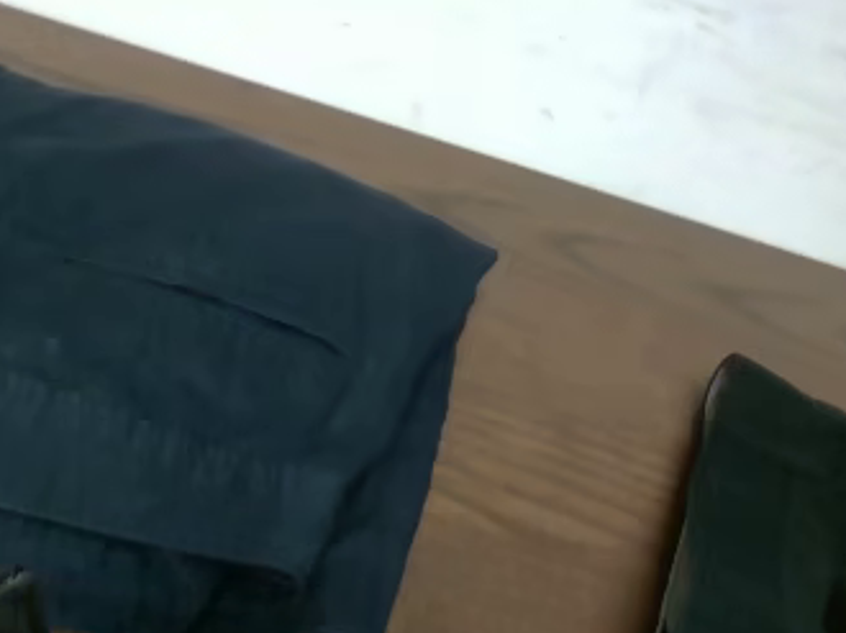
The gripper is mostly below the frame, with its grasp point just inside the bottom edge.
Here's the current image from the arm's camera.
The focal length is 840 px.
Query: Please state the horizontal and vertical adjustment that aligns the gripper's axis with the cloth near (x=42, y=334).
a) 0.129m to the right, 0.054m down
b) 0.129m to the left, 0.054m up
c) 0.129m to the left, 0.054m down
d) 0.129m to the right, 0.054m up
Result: c
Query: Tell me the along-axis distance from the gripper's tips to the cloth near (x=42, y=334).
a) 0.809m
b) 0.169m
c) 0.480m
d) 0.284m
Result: b
